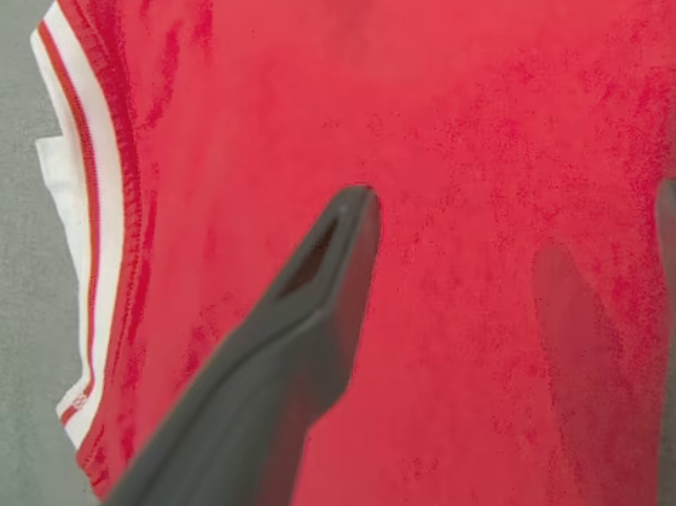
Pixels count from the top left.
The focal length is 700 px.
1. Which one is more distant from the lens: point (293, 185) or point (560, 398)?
Point (293, 185).
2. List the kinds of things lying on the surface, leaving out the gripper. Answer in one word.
Clothing
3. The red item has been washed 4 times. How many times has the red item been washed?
The red item has been washed 4 times.
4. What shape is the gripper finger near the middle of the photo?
Long and tapered, with a rounded tip
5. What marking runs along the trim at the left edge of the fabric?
The white trim has a thin red stripe running along it.
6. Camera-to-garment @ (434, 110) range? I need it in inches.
6 inches.
